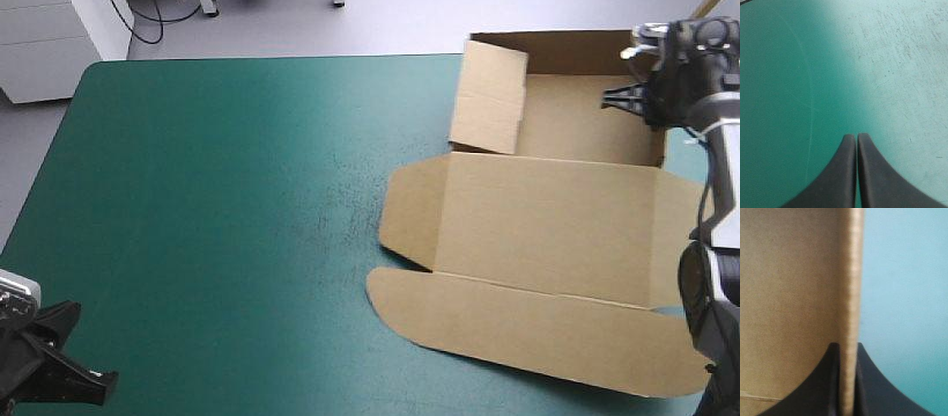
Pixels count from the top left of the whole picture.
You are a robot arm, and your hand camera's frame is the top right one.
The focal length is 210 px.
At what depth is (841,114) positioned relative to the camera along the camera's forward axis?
429 mm

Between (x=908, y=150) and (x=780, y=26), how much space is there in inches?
18.60

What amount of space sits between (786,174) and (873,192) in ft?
1.24

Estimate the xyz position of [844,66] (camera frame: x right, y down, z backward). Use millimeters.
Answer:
(0, -85, -478)

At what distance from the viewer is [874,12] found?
0.52 m

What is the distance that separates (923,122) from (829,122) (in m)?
0.18

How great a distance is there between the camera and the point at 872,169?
0.08 meters

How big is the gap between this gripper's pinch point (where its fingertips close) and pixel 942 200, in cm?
27.3

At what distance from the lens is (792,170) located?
0.41m

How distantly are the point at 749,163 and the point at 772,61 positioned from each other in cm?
24.7

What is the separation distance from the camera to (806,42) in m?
0.54

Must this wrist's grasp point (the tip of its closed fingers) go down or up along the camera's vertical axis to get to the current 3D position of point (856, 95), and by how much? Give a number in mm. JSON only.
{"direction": "up", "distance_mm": 43}

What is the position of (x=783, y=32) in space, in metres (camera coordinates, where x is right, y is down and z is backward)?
(-0.163, -0.193, -0.582)

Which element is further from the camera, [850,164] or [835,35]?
[835,35]

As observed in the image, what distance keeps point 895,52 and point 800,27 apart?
0.27 m

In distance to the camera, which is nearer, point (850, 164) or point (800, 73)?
point (850, 164)

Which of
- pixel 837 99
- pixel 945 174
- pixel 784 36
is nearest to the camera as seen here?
pixel 945 174

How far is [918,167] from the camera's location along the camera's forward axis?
351 mm

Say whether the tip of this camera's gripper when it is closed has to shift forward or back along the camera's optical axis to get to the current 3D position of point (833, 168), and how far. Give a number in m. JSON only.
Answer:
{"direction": "back", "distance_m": 0.038}

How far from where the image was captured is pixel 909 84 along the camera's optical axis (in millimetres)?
416

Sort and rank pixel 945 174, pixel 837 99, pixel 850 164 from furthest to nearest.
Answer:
1. pixel 837 99
2. pixel 945 174
3. pixel 850 164

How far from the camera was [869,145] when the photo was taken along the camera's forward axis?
0.10 meters

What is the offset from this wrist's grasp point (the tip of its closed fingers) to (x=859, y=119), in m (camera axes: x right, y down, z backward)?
(0.023, 0.005, -0.293)

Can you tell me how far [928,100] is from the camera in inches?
15.41

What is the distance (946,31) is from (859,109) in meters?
0.25

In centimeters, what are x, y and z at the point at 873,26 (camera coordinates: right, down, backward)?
(7.1, -18.6, -50.5)

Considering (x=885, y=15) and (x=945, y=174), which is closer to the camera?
(x=945, y=174)
